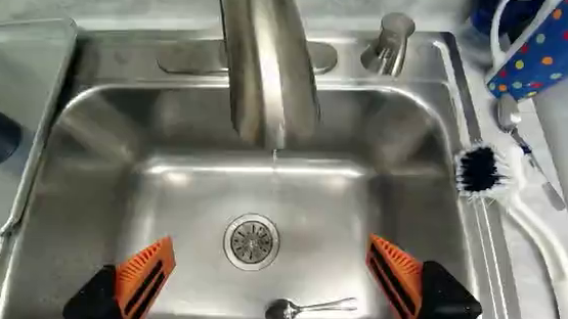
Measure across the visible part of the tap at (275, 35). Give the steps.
Real size ≈ 4.5 cm
Opposite edges: (224, 42), (304, 32)
Size in the image = √((304 − 224)² + (42 − 32)²) = 81 px
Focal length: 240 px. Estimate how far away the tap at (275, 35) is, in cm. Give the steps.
Depth = focal length × real size / size in the image = 240 × 4.5 / 81 = 13.3 cm
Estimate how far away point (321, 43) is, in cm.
36.0
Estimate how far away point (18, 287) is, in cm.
29.2
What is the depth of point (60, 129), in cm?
34.5
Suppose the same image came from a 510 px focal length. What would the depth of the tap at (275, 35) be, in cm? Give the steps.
Depth = focal length × real size / size in the image = 510 × 4.5 / 81 = 28.3 cm
